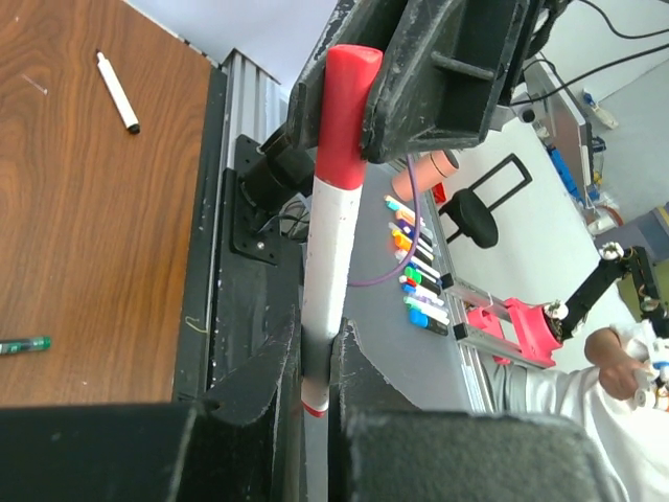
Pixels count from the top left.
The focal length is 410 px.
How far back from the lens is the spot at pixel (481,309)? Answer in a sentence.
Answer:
The estimated depth of the spot at pixel (481,309) from the camera is 88.2 cm.
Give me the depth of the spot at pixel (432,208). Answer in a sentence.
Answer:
From where the picture was taken, the spot at pixel (432,208) is about 99.9 cm away.
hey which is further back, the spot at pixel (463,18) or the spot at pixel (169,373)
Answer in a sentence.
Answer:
Between the spot at pixel (463,18) and the spot at pixel (169,373), the more distant from the lens is the spot at pixel (169,373).
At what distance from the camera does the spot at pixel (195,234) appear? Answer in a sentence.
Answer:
The spot at pixel (195,234) appears at a camera distance of 45.6 cm.
